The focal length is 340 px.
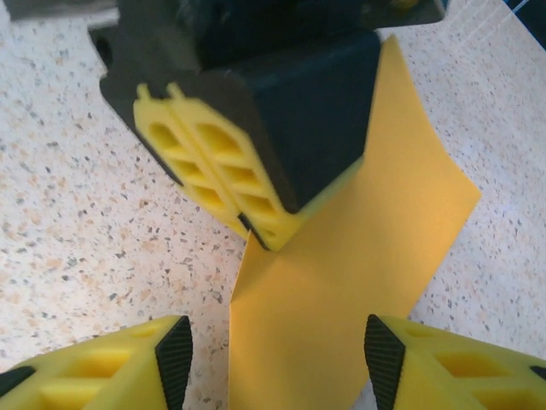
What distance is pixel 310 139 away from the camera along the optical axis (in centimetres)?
7.3

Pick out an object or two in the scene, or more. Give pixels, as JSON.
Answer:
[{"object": "sheet", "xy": [358, 256]}]

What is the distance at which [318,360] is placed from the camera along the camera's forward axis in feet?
0.465

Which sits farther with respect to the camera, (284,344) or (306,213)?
(284,344)

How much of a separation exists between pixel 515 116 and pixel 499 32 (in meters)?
0.131

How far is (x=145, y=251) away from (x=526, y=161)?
0.310 m

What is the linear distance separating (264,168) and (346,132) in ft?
0.090

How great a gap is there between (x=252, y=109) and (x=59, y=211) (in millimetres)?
118

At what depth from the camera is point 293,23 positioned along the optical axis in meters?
0.068

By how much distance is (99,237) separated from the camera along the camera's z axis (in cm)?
13.9

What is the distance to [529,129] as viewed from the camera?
305 mm

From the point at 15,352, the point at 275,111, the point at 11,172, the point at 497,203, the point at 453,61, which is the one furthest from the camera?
the point at 453,61

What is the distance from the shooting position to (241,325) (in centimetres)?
12.9

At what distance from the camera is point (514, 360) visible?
6.4 cm

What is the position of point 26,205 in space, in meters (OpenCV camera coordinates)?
(-0.101, -0.001, 0.134)

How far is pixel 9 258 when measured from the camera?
0.125 metres

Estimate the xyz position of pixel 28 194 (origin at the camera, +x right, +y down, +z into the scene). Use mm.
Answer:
(-101, -6, 136)

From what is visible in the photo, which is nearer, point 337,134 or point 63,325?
point 337,134
